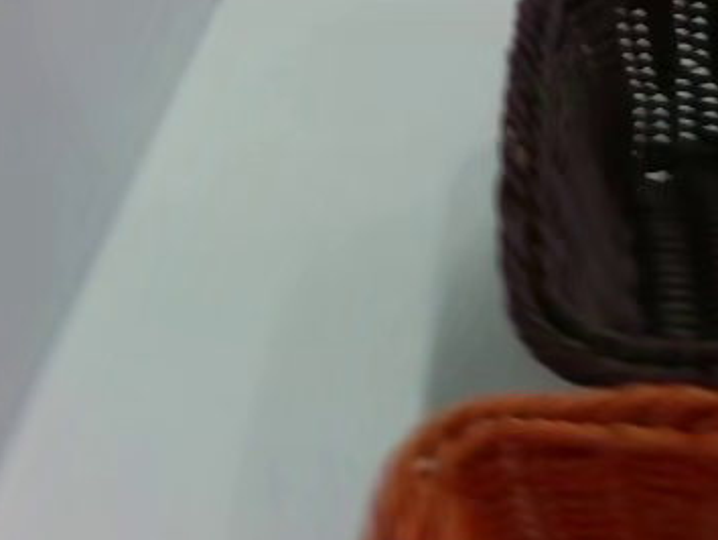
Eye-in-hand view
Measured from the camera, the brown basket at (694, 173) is 579mm away.
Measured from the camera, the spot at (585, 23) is 557mm away.
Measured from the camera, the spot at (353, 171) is 647mm away.
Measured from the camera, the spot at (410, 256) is 594mm away.
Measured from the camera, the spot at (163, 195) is 663mm away.
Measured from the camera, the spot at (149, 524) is 509mm away.
